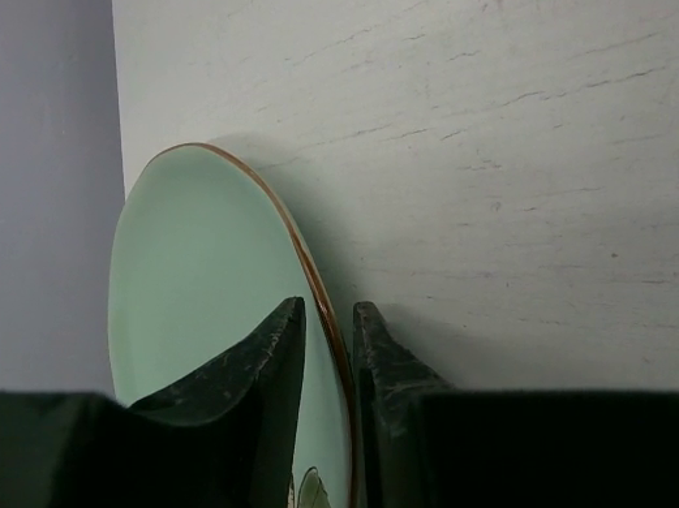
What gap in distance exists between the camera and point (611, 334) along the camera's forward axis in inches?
4.38

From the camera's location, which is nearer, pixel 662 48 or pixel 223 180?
pixel 662 48

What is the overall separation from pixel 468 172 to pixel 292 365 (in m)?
0.068

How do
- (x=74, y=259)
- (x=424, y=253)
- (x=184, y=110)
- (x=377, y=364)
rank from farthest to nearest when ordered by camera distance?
(x=74, y=259) > (x=184, y=110) > (x=424, y=253) > (x=377, y=364)

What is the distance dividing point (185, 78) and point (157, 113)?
35 mm

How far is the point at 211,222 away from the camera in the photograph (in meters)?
0.211

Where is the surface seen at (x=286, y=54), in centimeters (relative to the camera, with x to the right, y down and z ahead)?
(-1.9, -7.3, 18.7)

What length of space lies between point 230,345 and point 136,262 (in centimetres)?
7.3

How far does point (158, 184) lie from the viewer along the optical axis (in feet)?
0.729

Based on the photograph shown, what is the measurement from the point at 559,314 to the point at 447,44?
76 mm

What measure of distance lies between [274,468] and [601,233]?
84 millimetres

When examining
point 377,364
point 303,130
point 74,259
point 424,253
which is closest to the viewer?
point 377,364

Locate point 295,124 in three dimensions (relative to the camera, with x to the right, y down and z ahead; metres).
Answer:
(-0.016, -0.047, 0.186)

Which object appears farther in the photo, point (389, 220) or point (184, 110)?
point (184, 110)

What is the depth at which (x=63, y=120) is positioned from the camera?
1.044 feet

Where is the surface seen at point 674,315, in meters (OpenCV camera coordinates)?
(0.068, 0.013, 0.102)

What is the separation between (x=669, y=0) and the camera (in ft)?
0.326

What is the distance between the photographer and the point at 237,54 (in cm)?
21.0

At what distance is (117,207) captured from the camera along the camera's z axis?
1.109 ft

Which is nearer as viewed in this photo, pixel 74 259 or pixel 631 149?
pixel 631 149

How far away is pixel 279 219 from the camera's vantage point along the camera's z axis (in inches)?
6.69

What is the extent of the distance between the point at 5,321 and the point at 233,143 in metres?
0.188

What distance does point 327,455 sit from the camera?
0.166m
